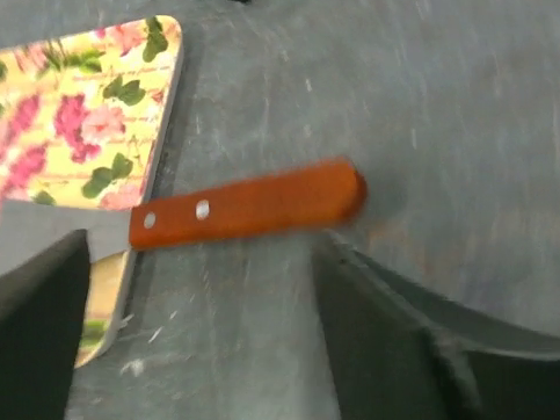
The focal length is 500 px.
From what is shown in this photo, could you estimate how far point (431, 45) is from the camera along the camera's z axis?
0.810 feet

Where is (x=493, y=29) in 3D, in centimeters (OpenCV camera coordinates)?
(9.6, -8.3, 24.0)

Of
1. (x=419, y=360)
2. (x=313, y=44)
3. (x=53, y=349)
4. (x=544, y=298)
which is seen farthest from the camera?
(x=313, y=44)

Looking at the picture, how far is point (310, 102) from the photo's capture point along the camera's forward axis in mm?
256

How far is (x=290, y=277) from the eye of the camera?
0.748 ft

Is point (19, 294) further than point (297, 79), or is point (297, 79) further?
point (297, 79)

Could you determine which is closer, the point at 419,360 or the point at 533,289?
the point at 419,360

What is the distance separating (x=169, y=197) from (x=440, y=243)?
5.25 inches

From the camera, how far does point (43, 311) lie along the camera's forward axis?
9.8 centimetres

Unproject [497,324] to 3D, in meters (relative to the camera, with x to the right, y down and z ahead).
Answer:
(0.035, 0.019, 0.089)

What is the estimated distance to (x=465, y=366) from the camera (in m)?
0.066

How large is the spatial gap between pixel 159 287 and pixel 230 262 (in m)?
0.039

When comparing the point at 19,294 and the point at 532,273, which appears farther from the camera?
the point at 532,273

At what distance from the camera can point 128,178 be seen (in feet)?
0.887

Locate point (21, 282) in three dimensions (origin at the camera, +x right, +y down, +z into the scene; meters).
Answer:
(-0.052, 0.015, 0.095)

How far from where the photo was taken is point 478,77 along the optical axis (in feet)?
0.768

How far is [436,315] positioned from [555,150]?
154 mm

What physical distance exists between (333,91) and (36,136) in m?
0.192

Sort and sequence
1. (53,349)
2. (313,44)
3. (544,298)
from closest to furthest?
1. (53,349)
2. (544,298)
3. (313,44)

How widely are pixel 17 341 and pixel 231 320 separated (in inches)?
5.84

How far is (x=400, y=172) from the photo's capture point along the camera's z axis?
0.230 meters

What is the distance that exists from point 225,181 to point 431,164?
3.83 inches

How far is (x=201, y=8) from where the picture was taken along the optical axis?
30.5 centimetres
